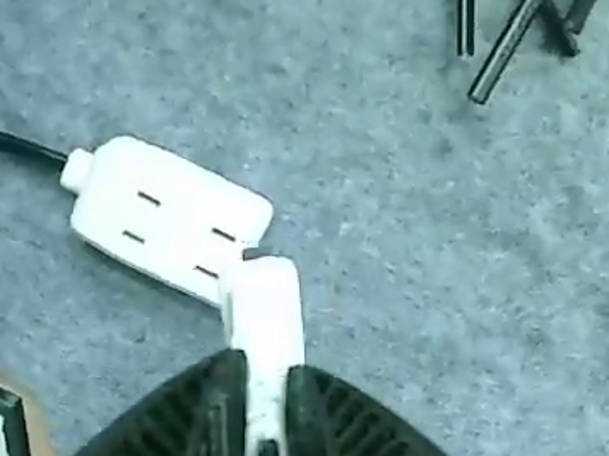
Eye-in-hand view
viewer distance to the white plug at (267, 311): 14.2 cm
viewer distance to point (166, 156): 20.2 cm
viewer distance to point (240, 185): 21.9 cm
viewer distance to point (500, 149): 21.1 cm
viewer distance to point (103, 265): 23.0 cm
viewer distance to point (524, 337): 22.8 cm
